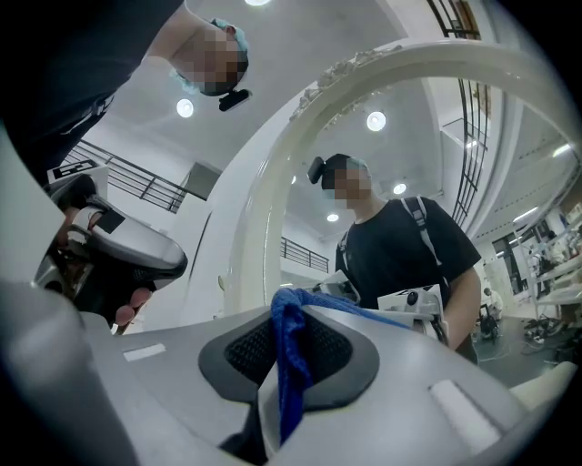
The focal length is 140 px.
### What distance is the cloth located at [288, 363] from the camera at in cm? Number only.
7.7

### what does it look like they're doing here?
it looks like someone is using a hand-held gripper with a cloth to wipe a mirror.

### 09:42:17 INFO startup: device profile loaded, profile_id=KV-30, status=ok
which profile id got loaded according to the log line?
KV-30

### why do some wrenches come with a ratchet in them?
so you can keep turning a nut or bolt without lifting the wrench off and repositioning it each time.

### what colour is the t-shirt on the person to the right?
black

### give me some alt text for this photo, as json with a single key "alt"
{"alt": "fisheye view from a gripper holding a blue cloth, with a white-framed mirror and a person in a black t-shirt in a bright room"}

